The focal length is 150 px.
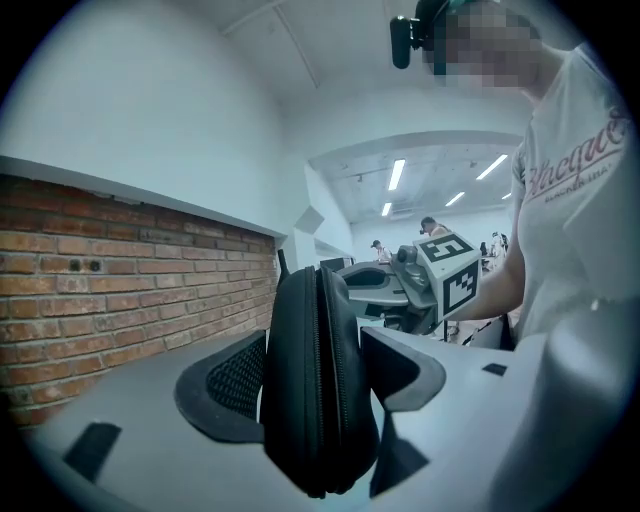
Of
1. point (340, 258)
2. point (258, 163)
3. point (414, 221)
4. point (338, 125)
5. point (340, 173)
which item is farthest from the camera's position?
point (414, 221)

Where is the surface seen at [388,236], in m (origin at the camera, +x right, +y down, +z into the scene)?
(2.299, -0.619, 4.577)

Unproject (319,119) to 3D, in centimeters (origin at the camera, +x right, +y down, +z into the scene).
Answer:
(2.7, -150.3, 133.2)

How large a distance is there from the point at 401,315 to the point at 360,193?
13.772 ft

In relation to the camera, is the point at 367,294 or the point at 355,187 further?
the point at 355,187

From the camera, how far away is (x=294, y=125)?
144.5cm

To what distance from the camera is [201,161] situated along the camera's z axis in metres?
0.53

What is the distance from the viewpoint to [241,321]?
2.582 feet

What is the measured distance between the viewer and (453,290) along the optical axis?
123 mm

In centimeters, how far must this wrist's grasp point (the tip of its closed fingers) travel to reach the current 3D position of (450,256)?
14.9

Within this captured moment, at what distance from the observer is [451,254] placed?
0.14 metres

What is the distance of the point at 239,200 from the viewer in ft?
2.52

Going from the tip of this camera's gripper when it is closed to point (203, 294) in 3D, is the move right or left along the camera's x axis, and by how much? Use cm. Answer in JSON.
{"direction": "left", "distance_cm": 53.9}

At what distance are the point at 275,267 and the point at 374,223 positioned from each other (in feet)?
14.25

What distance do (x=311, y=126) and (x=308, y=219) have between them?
1.09 metres

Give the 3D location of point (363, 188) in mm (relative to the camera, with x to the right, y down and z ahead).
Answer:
(1199, -1739, 3623)

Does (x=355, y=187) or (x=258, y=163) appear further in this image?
(x=355, y=187)

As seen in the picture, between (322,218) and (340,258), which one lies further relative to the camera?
(340,258)

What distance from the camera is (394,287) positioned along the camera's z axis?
0.16m

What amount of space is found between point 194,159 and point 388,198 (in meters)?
4.62

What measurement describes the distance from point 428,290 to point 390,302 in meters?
0.05

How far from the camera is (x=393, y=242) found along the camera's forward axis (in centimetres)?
451.1

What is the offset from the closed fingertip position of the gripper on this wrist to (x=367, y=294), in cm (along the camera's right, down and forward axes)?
(4.8, -1.0, 5.1)

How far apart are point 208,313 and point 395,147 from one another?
1.97 meters

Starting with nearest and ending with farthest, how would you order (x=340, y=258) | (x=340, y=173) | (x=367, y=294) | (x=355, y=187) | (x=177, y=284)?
1. (x=367, y=294)
2. (x=177, y=284)
3. (x=340, y=258)
4. (x=340, y=173)
5. (x=355, y=187)

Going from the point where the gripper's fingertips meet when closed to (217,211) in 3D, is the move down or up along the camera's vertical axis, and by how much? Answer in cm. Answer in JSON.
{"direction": "up", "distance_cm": 26.1}

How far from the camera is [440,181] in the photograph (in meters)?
3.08
